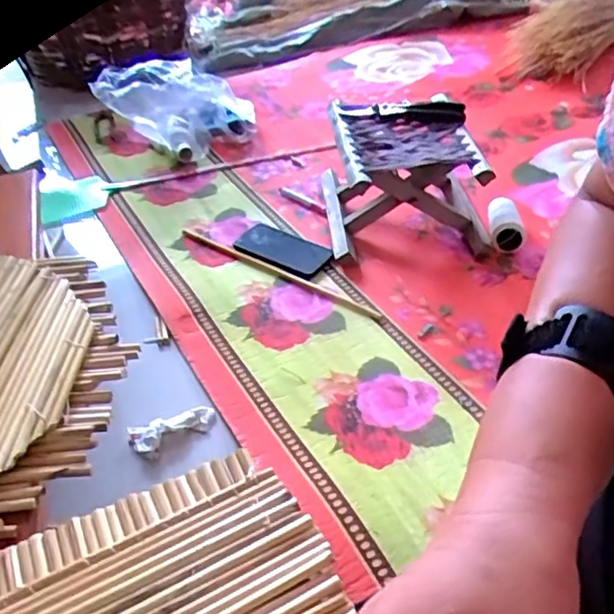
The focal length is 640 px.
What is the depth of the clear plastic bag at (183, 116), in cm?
128.9
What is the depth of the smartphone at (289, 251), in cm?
106.6
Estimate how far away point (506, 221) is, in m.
1.040
